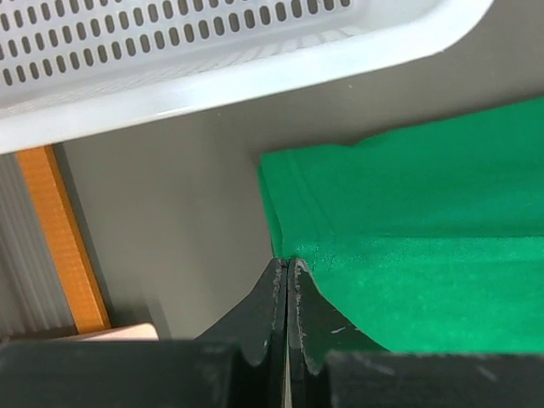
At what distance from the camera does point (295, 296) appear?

4.1 inches

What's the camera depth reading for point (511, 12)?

9.5 inches

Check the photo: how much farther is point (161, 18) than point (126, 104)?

3.5 inches

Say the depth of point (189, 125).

10.8 inches

